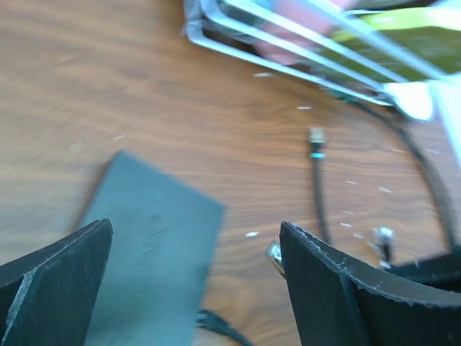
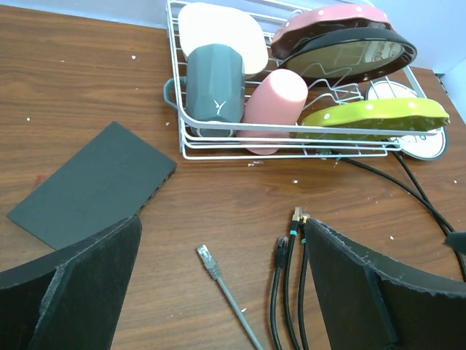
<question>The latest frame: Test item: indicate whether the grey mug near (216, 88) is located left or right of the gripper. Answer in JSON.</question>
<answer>{"answer": "left"}</answer>
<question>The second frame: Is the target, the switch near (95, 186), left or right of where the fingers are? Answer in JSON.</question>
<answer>{"answer": "left"}</answer>
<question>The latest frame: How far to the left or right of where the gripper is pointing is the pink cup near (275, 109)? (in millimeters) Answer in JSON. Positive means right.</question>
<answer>{"right_mm": 55}</answer>
